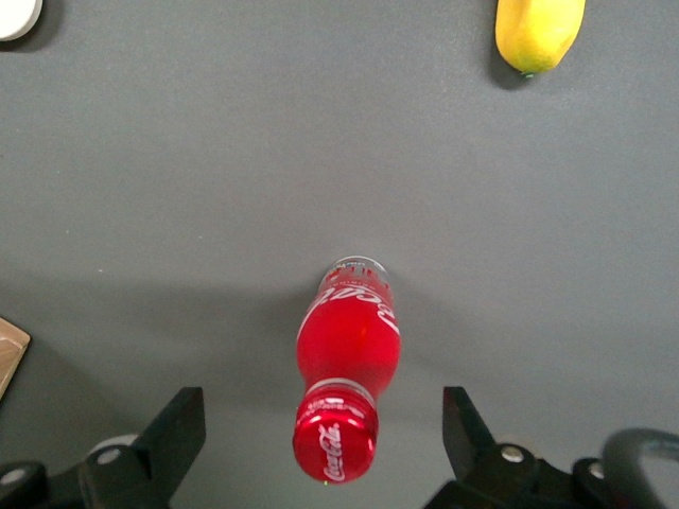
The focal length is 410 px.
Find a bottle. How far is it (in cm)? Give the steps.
Pixel: (347, 338)
Opposite edges: (299, 368), (393, 372)
Size in pixels = √((393 - 299)² + (372 - 368)²) = 94 px
Physical size ≈ 4.1 cm
Distance from the camera = focal length · physical size / size in pixels = 410 · 4.1 / 94 = 17.9 cm
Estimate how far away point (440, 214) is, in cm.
29.6
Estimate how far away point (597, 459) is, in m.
0.092
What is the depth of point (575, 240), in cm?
29.5
